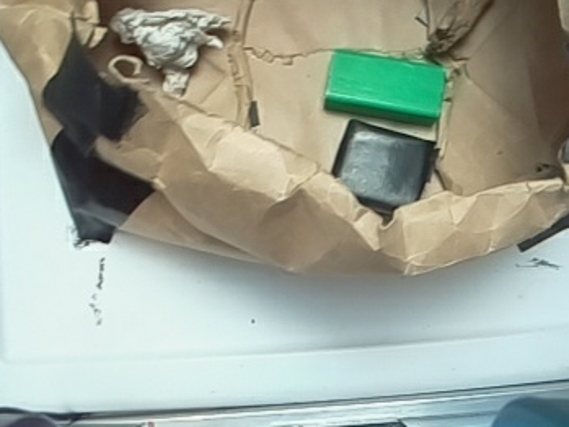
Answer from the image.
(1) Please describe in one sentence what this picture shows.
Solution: The picture shows a crumpled brown paper container, patched with black tape-like material, holding a green block, a black block and a crumpled whitish item on a white surface.
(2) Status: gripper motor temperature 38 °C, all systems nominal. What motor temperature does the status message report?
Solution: 38 °C
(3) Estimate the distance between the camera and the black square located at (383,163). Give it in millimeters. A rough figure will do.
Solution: 284 mm
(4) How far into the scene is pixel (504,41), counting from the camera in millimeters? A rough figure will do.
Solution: 307 mm
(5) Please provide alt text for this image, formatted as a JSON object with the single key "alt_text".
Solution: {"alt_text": "An open, crumpled brown paper container with a green block, a black block and a crumpled pale piece of material inside."}
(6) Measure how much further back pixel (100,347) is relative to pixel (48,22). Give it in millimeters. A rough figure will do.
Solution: 78 mm
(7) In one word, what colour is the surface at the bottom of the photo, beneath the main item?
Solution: White
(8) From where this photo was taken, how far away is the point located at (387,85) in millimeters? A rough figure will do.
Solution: 290 mm
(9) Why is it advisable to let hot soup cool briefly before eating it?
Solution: Allowing it to cool helps to prevent burns to the mouth and tongue.
